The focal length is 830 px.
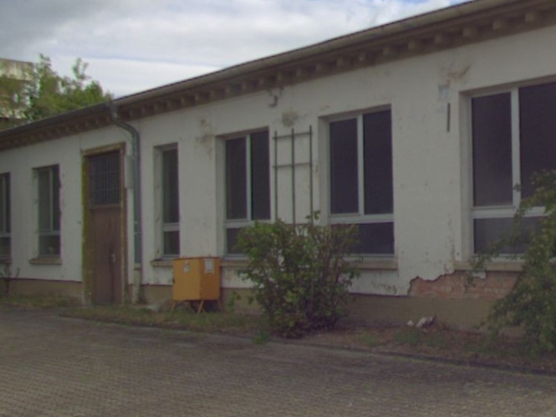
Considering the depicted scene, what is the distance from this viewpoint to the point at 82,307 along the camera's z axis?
19630 mm

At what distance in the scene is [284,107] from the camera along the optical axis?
13868mm

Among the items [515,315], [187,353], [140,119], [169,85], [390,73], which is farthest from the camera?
[140,119]

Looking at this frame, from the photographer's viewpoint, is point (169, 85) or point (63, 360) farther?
point (169, 85)

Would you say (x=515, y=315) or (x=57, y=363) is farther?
(x=57, y=363)

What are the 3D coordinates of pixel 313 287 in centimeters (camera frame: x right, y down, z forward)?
(50, 104, 1141)

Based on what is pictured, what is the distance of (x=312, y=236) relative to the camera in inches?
475

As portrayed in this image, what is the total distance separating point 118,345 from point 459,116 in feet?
18.1

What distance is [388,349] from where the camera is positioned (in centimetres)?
966

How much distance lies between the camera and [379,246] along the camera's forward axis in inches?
483

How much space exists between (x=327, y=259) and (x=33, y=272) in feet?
42.4

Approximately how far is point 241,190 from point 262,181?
0.52m

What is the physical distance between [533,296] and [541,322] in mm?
1166

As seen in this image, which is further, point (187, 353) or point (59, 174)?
point (59, 174)

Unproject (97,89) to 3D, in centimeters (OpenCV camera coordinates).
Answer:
(-1131, -744, 5750)

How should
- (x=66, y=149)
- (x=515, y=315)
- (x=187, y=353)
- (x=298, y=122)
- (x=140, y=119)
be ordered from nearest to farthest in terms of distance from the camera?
1. (x=515, y=315)
2. (x=187, y=353)
3. (x=298, y=122)
4. (x=140, y=119)
5. (x=66, y=149)

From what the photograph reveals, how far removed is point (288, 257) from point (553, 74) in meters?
4.21

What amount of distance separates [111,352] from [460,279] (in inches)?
182

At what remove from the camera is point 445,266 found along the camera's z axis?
1090 centimetres

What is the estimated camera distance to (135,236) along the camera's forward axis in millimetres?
17626

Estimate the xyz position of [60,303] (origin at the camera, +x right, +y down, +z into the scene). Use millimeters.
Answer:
(-4683, 2060, 19831)

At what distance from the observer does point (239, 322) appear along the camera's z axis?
1297 centimetres

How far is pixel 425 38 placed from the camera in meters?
11.2
